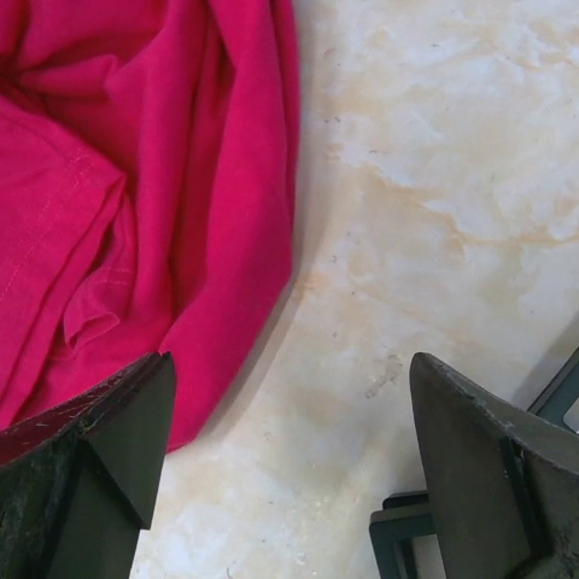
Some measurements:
The distance from the fingertips to the garment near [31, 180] is 15.1 centimetres.
